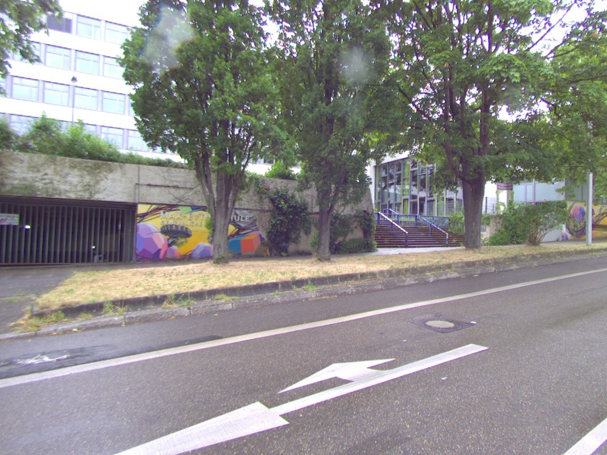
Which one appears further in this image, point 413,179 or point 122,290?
point 413,179

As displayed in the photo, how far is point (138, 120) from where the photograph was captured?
502 inches

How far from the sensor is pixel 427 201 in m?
42.4

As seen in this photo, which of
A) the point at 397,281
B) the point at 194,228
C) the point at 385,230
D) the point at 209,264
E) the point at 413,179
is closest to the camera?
the point at 397,281

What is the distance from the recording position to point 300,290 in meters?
8.76

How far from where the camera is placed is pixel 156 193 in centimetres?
1808

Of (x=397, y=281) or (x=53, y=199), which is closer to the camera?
(x=397, y=281)

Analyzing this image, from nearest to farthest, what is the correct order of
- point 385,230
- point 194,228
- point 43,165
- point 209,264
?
point 209,264
point 43,165
point 194,228
point 385,230

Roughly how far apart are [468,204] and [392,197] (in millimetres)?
30346

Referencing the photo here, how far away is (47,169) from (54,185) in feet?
2.09

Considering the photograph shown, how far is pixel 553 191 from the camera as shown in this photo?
33.0m

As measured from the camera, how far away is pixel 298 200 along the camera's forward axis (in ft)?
68.7

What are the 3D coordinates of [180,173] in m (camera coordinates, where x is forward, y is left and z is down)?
(18.68, 5.25, -2.25)

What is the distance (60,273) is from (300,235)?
10.4m

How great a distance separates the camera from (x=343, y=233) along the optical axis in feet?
72.1

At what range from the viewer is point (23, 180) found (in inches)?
633

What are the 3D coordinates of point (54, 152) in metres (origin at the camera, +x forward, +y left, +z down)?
(17.02, 9.48, -2.78)

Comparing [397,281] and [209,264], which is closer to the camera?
[397,281]

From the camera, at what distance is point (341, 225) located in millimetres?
22009

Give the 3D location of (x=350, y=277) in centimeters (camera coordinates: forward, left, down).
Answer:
(1013, -114, 115)

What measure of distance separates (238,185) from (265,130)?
6.44 feet

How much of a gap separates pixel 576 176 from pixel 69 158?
107 ft

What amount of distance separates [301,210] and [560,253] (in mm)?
11631
